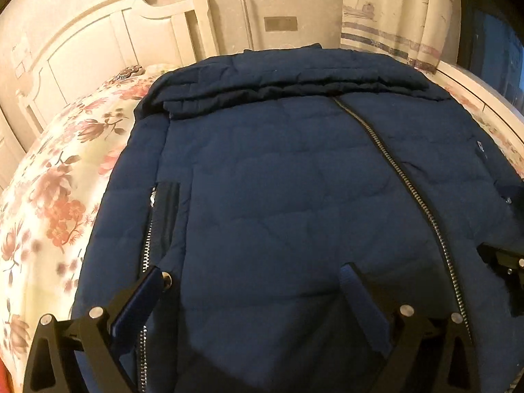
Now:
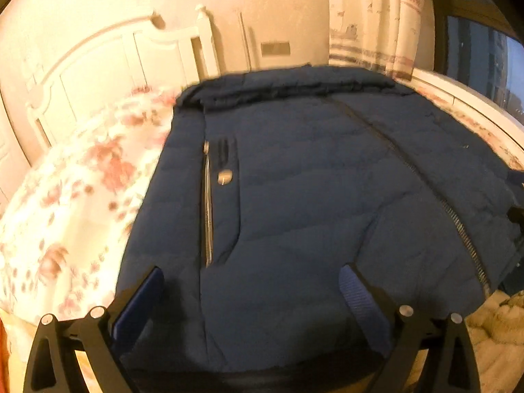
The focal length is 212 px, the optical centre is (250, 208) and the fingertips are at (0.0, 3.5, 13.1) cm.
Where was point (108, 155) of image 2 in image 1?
[56, 191]
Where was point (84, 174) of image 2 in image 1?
[32, 222]
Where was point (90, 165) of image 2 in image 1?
[37, 209]
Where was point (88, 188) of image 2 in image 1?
[34, 244]
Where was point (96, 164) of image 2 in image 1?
[43, 207]
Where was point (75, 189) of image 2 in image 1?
[24, 245]
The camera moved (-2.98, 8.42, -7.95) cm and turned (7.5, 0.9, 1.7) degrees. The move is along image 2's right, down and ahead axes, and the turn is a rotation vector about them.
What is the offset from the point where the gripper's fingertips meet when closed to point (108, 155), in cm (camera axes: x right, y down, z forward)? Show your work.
In image 1: (56, 191)
Lens distortion: too large to triangulate
Depth by eye ~ 24.8 cm
Right of the camera ~ -20.4 cm
Down from the camera ~ -7.6 cm
From the fingertips = (right, down, depth) - fingertips = (-20.4, -7.6, 24.8) - (0.0, 3.5, 13.1) = (-20.4, -11.1, 11.7) cm
Between the fingers? no
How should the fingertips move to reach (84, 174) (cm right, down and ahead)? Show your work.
In image 1: (32, 222)
Lens distortion: too large to triangulate
Depth by eye ~ 21.2 cm
Right of the camera ~ -21.7 cm
Down from the camera ~ -4.4 cm
From the fingertips = (right, down, depth) - fingertips = (-21.7, -4.4, 21.2) - (0.0, 3.5, 13.1) = (-21.7, -7.9, 8.1) cm
Between the fingers? no
